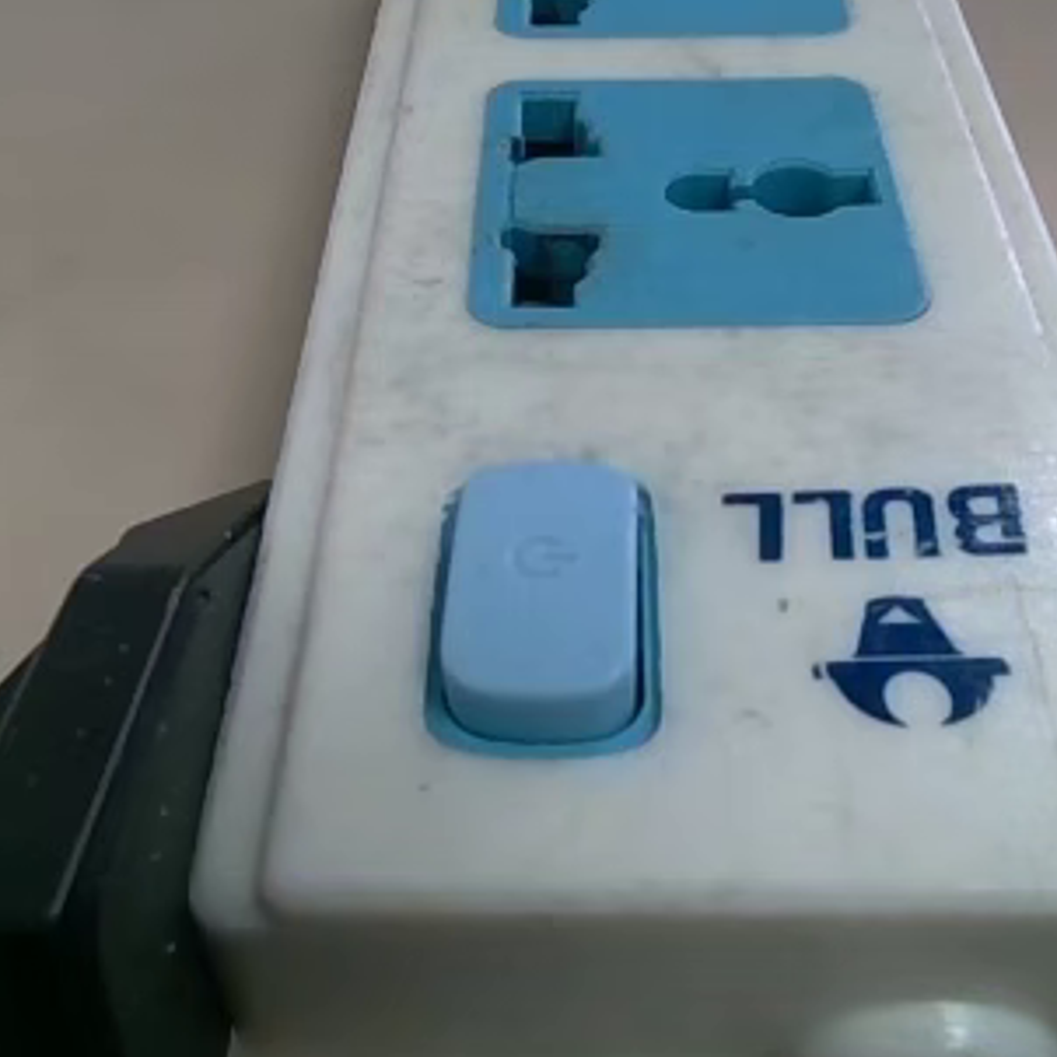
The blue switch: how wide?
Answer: 1.1cm
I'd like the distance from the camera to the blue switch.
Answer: 7.8cm
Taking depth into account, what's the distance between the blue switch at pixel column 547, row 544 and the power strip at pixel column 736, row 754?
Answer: 1.6cm
